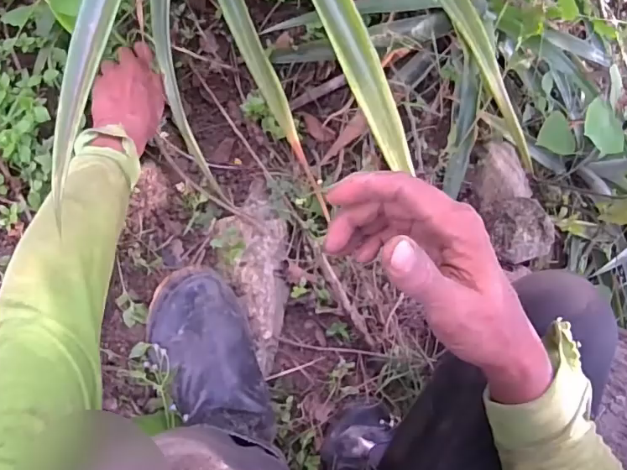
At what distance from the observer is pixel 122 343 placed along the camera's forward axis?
549 mm

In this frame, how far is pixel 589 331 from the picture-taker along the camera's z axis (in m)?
0.363

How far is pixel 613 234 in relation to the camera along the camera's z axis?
0.896 m

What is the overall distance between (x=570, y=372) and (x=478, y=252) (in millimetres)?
126

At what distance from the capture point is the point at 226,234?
0.592 metres

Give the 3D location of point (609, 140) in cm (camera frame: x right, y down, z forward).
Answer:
(38.9, -10.5, 58.0)

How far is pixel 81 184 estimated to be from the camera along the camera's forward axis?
418mm

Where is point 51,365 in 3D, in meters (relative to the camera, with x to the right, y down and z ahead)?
(-0.160, 0.087, 0.286)

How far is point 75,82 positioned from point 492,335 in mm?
315

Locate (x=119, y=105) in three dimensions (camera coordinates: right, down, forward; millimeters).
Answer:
(-213, -142, 527)

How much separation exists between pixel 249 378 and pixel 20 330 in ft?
0.973

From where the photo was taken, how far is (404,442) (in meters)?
0.492

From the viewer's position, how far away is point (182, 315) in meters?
0.531

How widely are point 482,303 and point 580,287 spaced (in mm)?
183

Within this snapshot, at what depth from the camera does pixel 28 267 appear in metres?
0.329

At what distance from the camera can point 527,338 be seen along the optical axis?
0.290m
